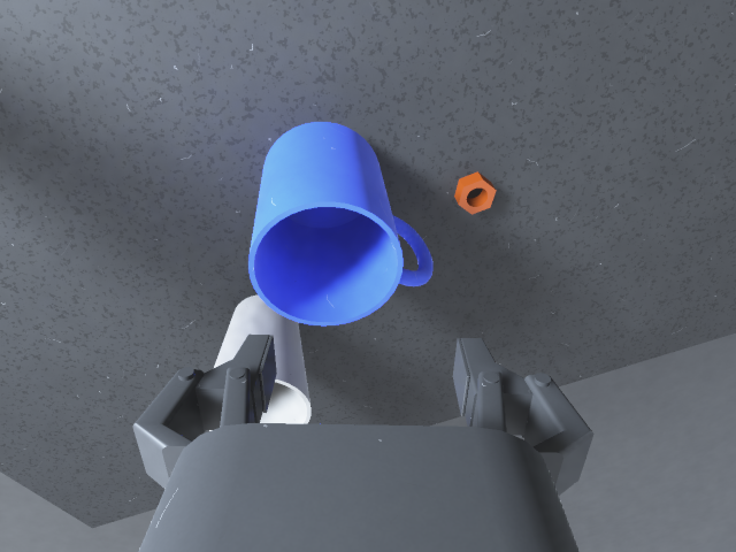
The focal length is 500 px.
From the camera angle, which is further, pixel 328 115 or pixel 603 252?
pixel 603 252

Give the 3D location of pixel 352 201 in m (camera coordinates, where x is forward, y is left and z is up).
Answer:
(0.259, 0.008, 0.039)

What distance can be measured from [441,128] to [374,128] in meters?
0.047

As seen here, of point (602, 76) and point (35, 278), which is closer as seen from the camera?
point (602, 76)

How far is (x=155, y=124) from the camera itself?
332 millimetres

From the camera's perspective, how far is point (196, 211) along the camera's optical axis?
0.373 meters

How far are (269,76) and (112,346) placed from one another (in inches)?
11.22

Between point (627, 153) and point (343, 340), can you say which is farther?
point (343, 340)

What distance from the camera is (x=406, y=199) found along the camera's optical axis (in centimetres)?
38.4

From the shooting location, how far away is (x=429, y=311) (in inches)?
18.04

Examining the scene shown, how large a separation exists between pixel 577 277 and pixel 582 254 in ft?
0.085

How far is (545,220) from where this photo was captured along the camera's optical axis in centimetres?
40.9

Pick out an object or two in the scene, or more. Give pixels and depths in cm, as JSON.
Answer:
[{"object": "nut", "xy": [481, 199], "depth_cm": 38.3}, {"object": "mug", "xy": [328, 243], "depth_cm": 37.2}]

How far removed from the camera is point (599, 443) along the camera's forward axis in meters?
2.371

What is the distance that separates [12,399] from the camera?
1.564ft

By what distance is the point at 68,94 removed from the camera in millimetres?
315

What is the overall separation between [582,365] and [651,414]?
2107 millimetres

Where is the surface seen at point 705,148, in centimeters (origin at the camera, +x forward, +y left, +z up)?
(38.2, -25.9, 9.8)
